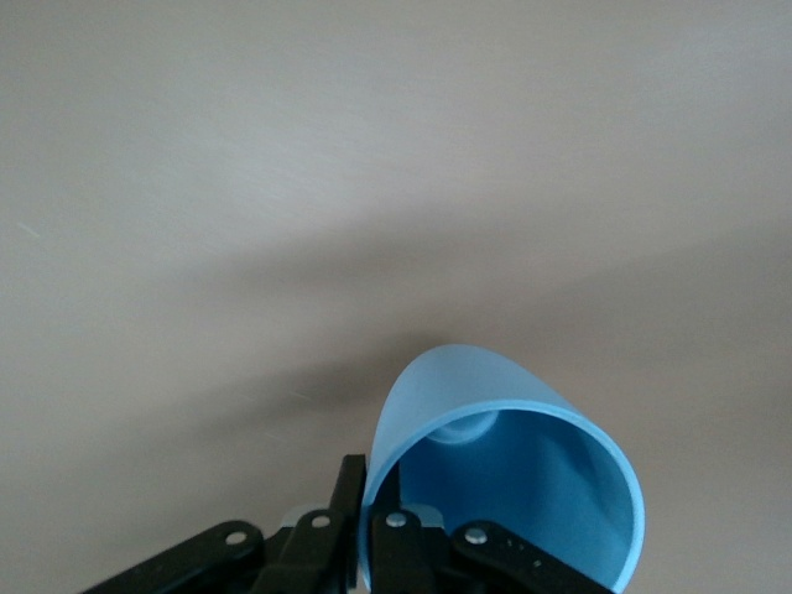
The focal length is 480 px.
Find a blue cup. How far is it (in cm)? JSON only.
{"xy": [488, 446], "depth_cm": 23.3}
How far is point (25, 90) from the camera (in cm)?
24.3
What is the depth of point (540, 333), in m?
0.30
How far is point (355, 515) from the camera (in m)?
0.13
